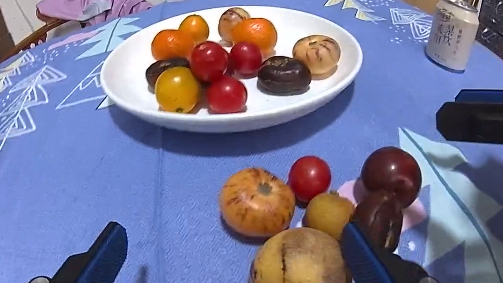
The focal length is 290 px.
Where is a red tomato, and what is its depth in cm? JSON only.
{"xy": [209, 59], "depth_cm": 20.5}
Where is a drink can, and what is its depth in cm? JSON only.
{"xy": [453, 31], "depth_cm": 25.3}
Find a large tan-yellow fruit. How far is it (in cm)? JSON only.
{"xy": [300, 272], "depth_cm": 10.3}
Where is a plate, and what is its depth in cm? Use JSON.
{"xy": [123, 69], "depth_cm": 27.5}
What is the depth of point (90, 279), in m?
0.076
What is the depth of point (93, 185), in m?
0.195
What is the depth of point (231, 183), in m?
0.152
